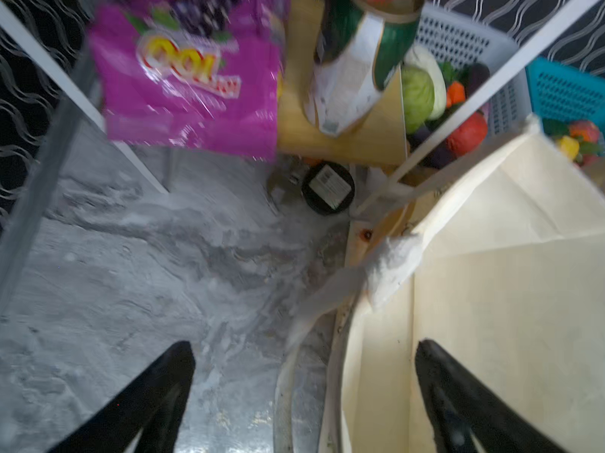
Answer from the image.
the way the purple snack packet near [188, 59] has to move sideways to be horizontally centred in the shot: right.
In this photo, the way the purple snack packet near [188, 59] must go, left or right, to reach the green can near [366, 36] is right.
